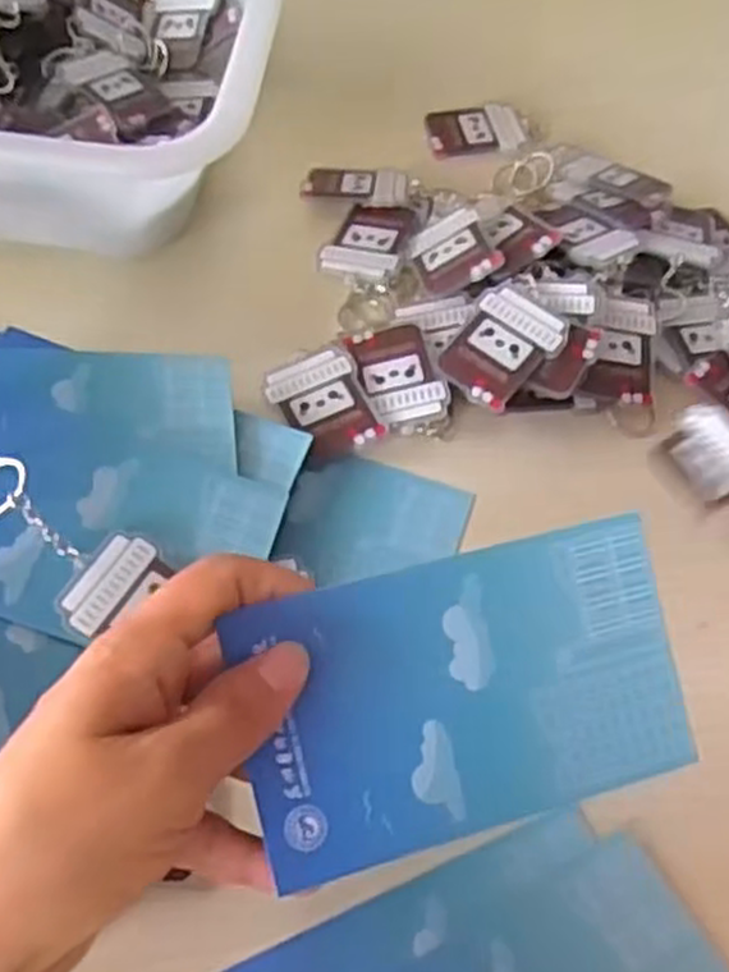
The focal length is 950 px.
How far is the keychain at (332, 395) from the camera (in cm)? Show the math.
Edge pixels: (301, 357), (346, 454)
True size ≈ 4.5 cm
Size in pixels = √((346 - 301)² + (454 - 357)²) = 107 px
Distance = focal length × true size / size in pixels = 950 × 4.5 / 107 = 40.0 cm
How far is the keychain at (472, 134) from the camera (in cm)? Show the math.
Edge pixels: (426, 135), (530, 124)
True size ≈ 5.7 cm
Size in pixels = √((530 - 426)² + (135 - 124)²) = 105 px
Distance = focal length × true size / size in pixels = 950 × 5.7 / 105 = 51.6 cm
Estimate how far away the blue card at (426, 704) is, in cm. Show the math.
Edge pixels: (244, 767), (674, 664)
True size ≈ 12.9 cm
Size in pixels = √((674 - 244)² + (767 - 664)²) = 442 px
Distance = focal length × true size / size in pixels = 950 × 12.9 / 442 = 27.7 cm
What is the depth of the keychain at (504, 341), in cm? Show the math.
Edge pixels: (535, 301), (469, 400)
True size ≈ 5.0 cm
Size in pixels = √((535 - 469)² + (400 - 301)²) = 119 px
Distance = focal length × true size / size in pixels = 950 × 5.0 / 119 = 39.9 cm
